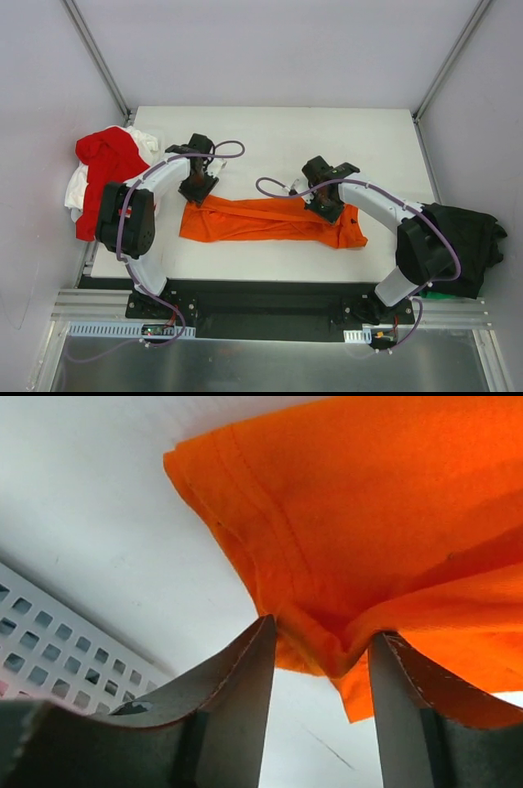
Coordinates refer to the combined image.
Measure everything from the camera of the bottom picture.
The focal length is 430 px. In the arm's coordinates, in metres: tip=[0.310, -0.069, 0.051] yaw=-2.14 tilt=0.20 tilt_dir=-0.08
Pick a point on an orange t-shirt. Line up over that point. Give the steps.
Orange t-shirt: pixel (443, 501)
Going straight down, the gripper lands at: (326, 572)
Error right in the picture ~ 0.041 m
Error up in the picture ~ 0.031 m
Picture right, in the arm's axes = (cos(yaw), sin(yaw)) = (cos(-2.14), sin(-2.14)) = (-0.539, -0.842)
Picture up, in the arm's axes = (-sin(yaw), cos(yaw)) = (0.842, -0.539)
Move = error right * picture right + error up * picture up = 0.041 * (-0.539, -0.842) + 0.031 * (0.842, -0.539) = (0.004, -0.051) m
Target = tip + move = (0.310, -0.069) + (0.004, -0.051) = (0.314, -0.120) m
Length of the move = sqrt(0.004**2 + (-0.051)**2) = 0.051 m
Already lined up (within 0.02 m)? 0.051 >= 0.02, so no
